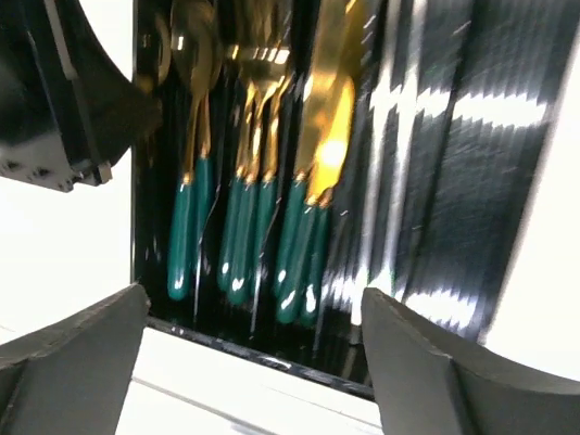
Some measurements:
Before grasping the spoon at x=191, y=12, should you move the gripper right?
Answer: No
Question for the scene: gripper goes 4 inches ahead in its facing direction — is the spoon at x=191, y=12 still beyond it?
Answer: Yes
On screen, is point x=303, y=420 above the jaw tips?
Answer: No
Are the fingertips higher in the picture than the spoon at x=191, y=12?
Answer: No
